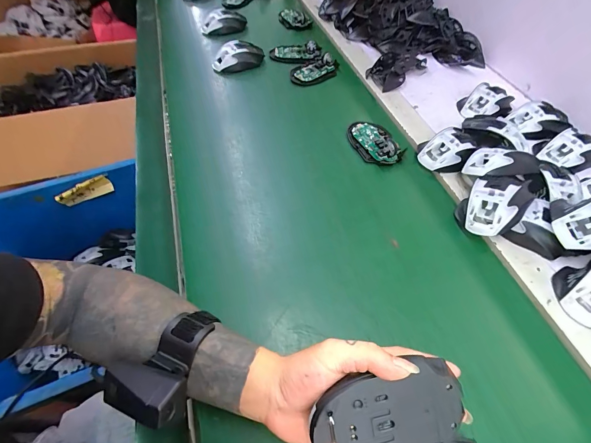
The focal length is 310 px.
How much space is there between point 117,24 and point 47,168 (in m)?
0.68

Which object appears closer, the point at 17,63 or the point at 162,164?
the point at 162,164

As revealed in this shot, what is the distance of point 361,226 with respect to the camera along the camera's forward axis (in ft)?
1.37

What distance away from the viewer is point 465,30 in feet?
2.39

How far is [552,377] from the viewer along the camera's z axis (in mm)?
334

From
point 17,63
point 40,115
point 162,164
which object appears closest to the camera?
point 162,164

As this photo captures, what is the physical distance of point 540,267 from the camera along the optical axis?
394 millimetres

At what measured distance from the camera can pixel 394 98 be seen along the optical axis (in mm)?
610

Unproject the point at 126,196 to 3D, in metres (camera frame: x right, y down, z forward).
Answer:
(-0.442, -0.066, 0.797)

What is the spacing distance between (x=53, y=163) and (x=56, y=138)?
0.330ft

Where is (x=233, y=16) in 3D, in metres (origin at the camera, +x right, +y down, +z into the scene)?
(-0.158, -0.520, 0.774)

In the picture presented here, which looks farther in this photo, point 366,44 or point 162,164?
point 366,44

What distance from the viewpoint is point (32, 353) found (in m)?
0.73

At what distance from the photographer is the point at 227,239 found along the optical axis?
1.415 feet

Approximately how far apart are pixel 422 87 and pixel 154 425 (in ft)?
2.28

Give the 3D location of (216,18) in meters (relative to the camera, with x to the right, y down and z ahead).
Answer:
(-0.194, -0.498, 0.750)

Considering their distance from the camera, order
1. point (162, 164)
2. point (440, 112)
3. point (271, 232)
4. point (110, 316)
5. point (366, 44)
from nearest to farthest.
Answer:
point (110, 316), point (271, 232), point (162, 164), point (440, 112), point (366, 44)

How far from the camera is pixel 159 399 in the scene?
0.719ft

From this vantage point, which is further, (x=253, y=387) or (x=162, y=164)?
(x=162, y=164)

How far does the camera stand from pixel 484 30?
69.5 cm

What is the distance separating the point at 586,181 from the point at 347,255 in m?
0.40

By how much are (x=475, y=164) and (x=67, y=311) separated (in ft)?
1.75

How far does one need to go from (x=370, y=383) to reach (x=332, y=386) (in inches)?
1.09
